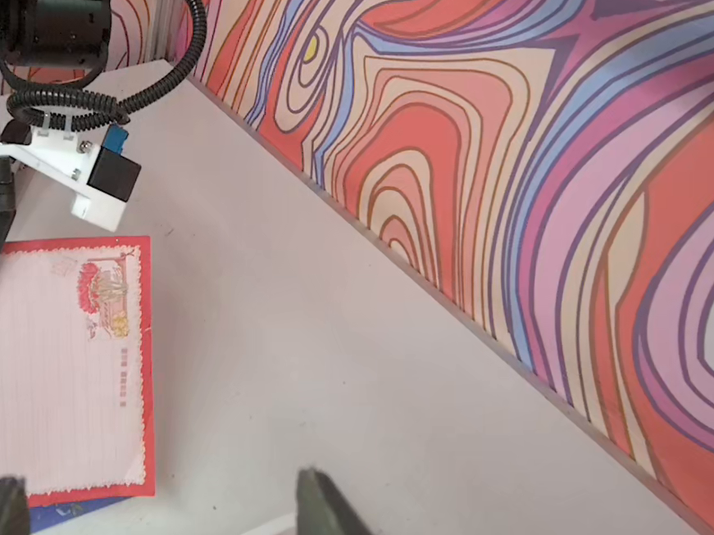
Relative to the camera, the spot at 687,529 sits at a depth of 614mm.
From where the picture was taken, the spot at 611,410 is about 672mm away.
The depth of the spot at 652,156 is 568mm.
